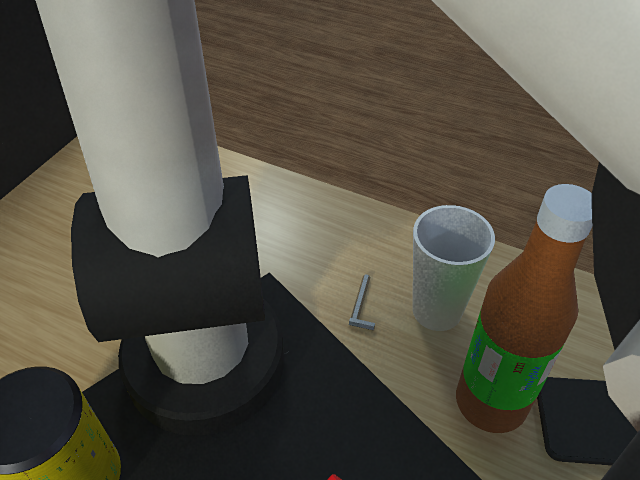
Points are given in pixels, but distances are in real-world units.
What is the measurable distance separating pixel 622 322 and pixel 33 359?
1.697 ft

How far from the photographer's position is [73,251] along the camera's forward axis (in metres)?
0.387

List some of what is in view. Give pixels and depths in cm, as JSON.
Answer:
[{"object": "hex key", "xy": [359, 305], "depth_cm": 58.0}, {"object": "bottle", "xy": [526, 316], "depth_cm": 39.5}]

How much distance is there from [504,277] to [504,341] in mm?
44

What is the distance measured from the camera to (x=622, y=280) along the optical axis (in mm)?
165

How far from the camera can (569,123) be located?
155 millimetres

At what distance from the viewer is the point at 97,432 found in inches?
17.05

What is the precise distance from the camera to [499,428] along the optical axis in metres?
0.496

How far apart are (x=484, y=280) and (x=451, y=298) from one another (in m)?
0.098

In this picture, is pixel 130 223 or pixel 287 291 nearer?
pixel 130 223

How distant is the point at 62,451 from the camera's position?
39.0 centimetres

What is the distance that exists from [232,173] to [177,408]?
310 millimetres

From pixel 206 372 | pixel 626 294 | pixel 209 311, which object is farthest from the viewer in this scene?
pixel 206 372

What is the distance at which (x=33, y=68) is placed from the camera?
66.9cm

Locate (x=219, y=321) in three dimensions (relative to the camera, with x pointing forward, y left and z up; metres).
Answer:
(0.422, 0.068, -0.055)

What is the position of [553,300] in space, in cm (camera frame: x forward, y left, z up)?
(38.6, -14.4, -3.7)

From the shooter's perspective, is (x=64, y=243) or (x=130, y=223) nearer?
(x=130, y=223)

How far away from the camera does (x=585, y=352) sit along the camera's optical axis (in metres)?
0.551
